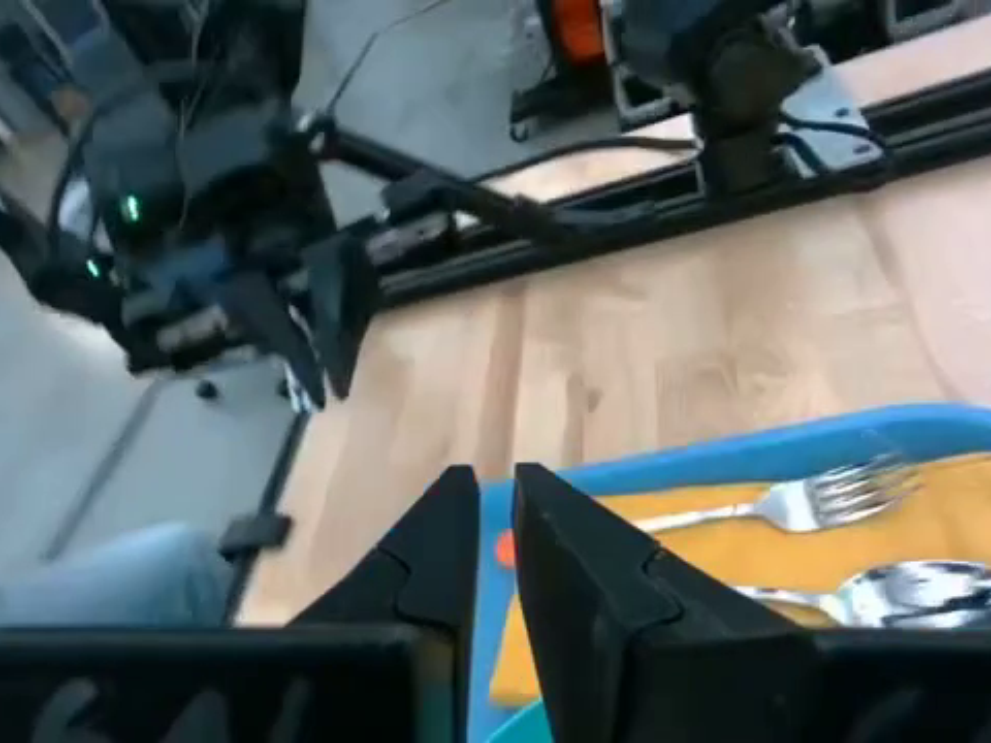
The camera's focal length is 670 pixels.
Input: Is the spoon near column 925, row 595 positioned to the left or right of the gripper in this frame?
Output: right
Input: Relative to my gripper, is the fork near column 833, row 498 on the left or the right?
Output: right
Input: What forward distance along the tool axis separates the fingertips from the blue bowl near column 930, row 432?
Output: 18.1 centimeters
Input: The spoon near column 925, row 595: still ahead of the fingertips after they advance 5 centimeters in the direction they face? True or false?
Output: true
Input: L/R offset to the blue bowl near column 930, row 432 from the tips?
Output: 22.1 centimeters right
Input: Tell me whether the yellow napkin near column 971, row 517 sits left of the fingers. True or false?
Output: false
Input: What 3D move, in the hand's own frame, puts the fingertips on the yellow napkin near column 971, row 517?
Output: 21.2 centimeters right, 9.4 centimeters down, 13.8 centimeters forward
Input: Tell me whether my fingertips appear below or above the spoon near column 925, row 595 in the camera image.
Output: above
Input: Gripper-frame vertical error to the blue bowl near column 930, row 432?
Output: 7.6 centimeters down
